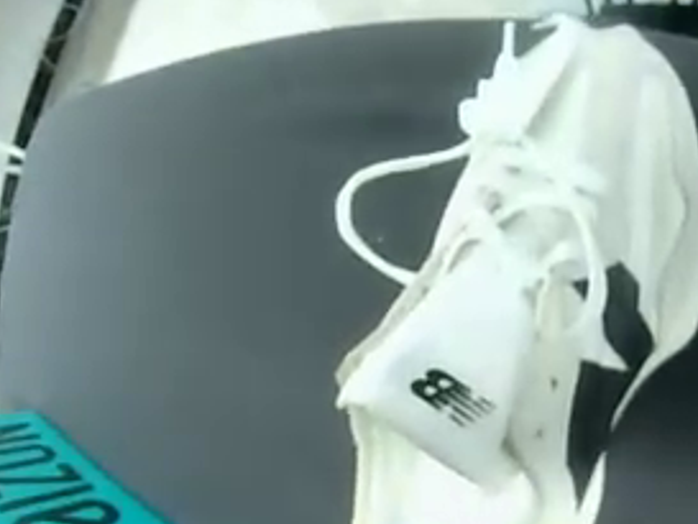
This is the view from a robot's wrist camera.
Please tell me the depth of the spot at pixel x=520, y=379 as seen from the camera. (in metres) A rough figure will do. 0.15 m
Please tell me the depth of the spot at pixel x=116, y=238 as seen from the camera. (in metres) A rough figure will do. 0.48 m
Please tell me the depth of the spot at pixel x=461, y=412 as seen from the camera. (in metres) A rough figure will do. 0.14 m
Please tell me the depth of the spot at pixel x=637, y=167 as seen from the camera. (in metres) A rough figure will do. 0.18 m
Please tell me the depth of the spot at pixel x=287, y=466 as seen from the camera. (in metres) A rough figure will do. 0.33 m
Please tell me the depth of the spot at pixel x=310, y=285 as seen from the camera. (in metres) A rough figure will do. 0.33 m
